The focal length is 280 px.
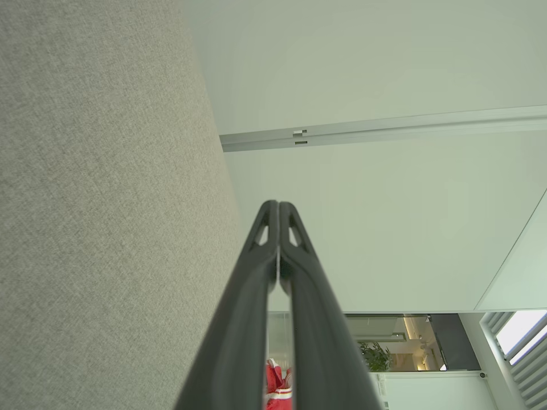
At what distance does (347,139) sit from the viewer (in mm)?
745

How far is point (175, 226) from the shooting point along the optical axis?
10.43 inches

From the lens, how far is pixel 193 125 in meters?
0.32

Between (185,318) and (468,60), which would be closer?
(185,318)

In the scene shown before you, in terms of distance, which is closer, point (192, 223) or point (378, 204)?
point (192, 223)

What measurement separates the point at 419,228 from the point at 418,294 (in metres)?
0.41

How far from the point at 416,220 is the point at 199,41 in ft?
2.67

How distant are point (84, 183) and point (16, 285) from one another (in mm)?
65

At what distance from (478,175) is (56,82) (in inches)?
37.69

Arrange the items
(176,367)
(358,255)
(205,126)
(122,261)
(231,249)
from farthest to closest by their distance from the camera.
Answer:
(358,255), (231,249), (205,126), (176,367), (122,261)

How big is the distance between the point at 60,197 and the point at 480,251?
120.2 cm

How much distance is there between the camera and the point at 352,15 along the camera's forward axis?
0.55m

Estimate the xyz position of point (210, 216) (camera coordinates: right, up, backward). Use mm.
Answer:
(-79, -14, -349)

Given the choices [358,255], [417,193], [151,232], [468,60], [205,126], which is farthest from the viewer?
[358,255]

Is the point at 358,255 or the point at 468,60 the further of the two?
the point at 358,255

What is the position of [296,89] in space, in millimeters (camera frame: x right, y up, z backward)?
(56, 277, -656)

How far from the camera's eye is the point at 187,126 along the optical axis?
0.977 feet

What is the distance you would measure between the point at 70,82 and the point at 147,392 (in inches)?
9.20

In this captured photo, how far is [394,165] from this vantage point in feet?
2.59

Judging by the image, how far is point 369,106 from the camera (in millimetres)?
671

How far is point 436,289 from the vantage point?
1162 mm

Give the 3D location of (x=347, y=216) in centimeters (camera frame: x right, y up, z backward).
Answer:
(24.5, -3.5, -92.7)

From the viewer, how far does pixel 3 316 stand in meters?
0.12
